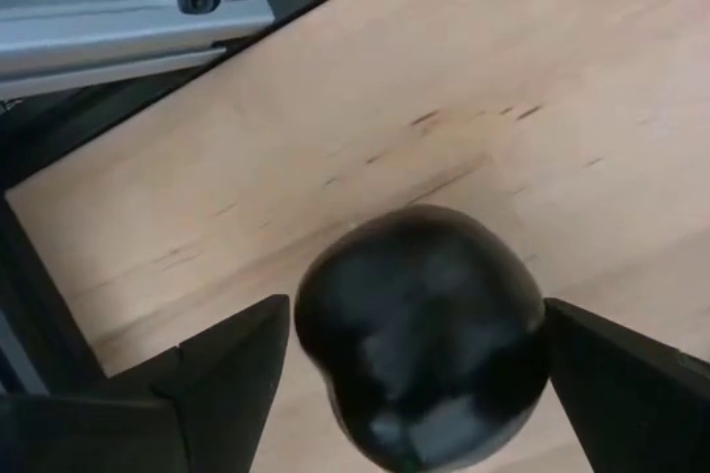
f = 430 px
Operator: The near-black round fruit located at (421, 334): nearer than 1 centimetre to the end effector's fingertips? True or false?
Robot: False
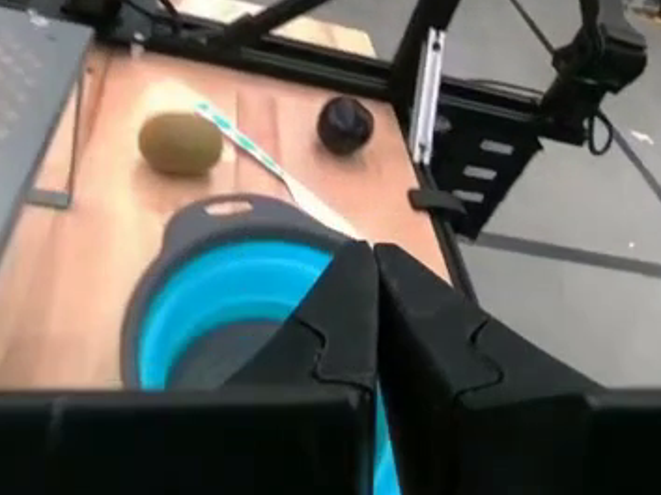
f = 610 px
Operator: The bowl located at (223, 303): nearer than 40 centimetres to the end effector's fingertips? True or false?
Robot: True
